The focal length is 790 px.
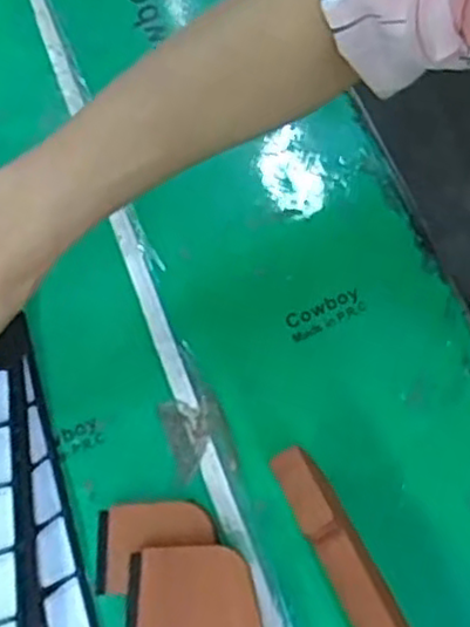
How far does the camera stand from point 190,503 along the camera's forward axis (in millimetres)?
412

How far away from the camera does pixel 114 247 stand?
1.504 feet

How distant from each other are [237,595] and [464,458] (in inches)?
4.93

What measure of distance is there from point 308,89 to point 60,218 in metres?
0.118

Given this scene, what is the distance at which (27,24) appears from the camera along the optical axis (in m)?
0.506

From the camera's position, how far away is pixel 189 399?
0.430 meters

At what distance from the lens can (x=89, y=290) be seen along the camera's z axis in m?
0.454

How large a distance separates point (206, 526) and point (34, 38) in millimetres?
313

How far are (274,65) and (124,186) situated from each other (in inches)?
3.27

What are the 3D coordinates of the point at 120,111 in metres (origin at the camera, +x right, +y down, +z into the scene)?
(-0.048, -0.084, 0.328)

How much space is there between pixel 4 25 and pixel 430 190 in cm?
76.8

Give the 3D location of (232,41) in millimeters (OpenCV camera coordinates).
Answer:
(-2, -109, 307)

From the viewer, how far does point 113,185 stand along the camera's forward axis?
0.338 metres

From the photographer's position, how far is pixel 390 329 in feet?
1.392

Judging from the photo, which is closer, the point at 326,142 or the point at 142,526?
the point at 142,526

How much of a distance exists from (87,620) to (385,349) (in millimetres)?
189

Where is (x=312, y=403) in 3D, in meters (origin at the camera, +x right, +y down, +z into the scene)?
(0.041, 0.044, 0.424)

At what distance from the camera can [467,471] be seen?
0.403 meters

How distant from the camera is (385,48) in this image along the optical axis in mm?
289
